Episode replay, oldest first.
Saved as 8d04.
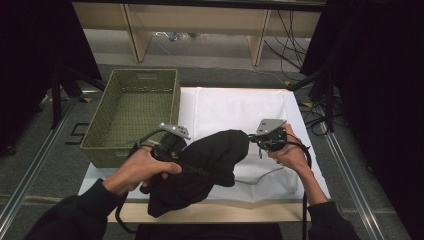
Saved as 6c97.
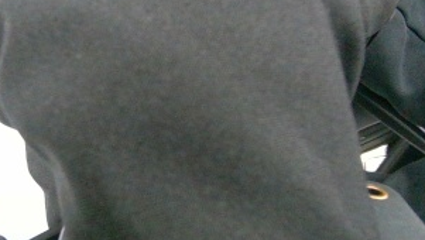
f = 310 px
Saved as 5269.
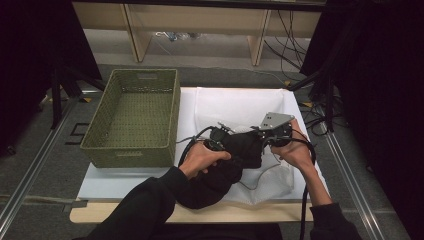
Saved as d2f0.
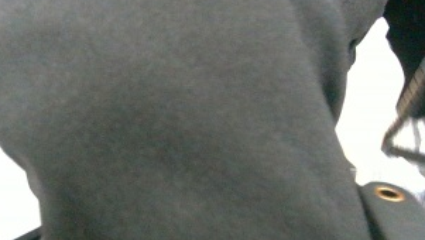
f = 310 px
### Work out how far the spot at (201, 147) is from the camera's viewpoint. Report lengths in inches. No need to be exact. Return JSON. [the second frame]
{"estimate_in": 2}

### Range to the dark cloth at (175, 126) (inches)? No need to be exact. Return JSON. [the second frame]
{"estimate_in": 2}

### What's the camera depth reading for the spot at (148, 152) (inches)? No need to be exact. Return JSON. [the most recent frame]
{"estimate_in": 2}

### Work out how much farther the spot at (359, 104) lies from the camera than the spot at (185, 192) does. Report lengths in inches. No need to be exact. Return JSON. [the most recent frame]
{"estimate_in": 9}

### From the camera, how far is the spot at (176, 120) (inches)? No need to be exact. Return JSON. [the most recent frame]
{"estimate_in": 2}

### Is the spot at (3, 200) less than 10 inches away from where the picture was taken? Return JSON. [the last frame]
{"estimate": true}

